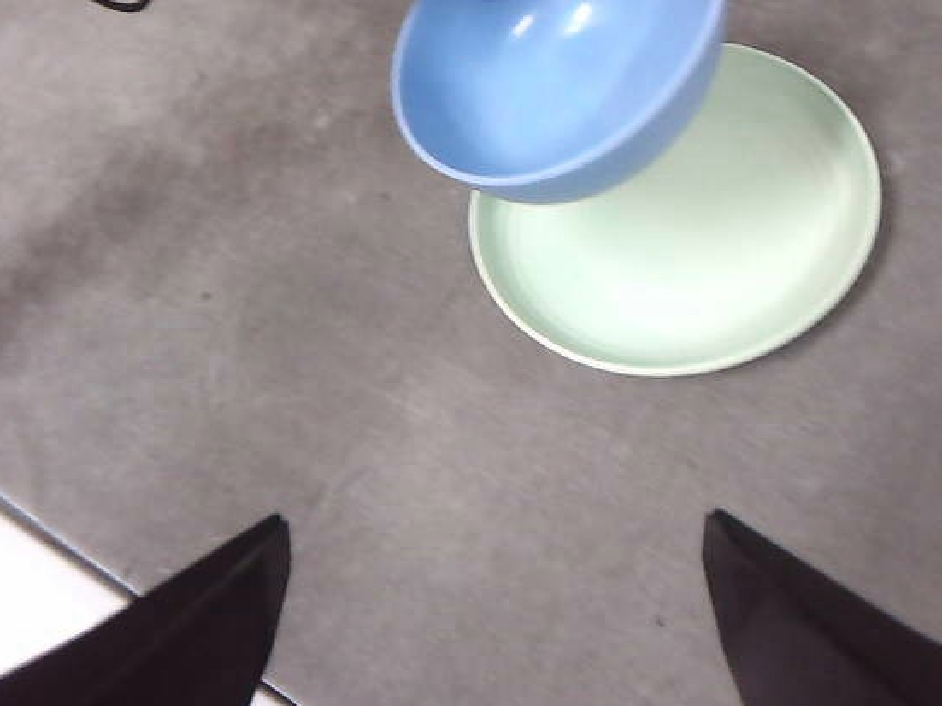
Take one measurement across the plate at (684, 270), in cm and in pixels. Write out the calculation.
True span ≈ 19.0 cm
Edge pixels: (523, 330), (864, 130)
Span in the image = √((864 - 523)² + (330 - 130)²) = 395 px
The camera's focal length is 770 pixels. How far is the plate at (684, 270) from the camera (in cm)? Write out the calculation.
Depth = focal length × true span / span in the image = 770 × 19.0 / 395 = 37.0 cm
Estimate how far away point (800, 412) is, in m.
0.354
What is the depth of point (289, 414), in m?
0.414
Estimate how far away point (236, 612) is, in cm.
10.1
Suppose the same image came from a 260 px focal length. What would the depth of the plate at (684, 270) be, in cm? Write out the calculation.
Depth = focal length × true span / span in the image = 260 × 19.0 / 395 = 12.5 cm
